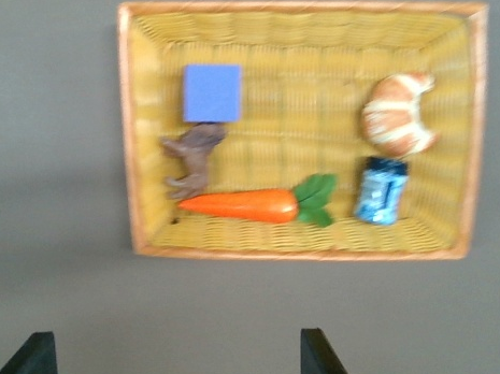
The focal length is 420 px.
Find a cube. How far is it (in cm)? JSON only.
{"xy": [211, 85], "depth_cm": 45.6}
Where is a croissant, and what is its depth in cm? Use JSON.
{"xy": [393, 126], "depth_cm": 48.2}
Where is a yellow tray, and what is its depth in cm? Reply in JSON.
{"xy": [311, 58], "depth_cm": 50.5}
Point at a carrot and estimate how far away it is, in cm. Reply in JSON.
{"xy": [275, 204], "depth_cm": 51.2}
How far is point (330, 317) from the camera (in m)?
0.564
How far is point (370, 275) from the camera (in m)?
0.552
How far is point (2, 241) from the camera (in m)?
0.558
